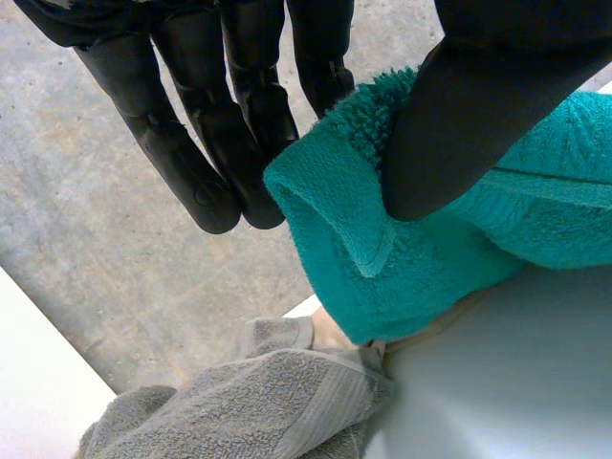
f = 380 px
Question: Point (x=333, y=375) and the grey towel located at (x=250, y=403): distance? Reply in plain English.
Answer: Measured in 3D, the distance from point (x=333, y=375) to the grey towel located at (x=250, y=403) is 2.6 inches.

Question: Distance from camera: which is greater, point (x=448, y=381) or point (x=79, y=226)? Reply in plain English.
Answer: When point (x=448, y=381) and point (x=79, y=226) are compared by camera distance, the farther is point (x=79, y=226).

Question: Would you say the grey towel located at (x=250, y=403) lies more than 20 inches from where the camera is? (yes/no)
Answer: No

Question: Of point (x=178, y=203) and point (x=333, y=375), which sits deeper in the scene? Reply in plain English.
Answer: Of the pair point (x=178, y=203) and point (x=333, y=375), the one farther out is point (x=178, y=203).

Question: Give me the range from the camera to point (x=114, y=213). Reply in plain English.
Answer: From where the picture was taken, point (x=114, y=213) is about 21.6 inches away.

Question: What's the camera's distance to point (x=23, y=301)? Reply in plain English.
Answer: The estimated depth of point (x=23, y=301) from the camera is 20.7 inches.

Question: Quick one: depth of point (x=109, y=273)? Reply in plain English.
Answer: Point (x=109, y=273) lies at roughly 22.0 inches from the camera.

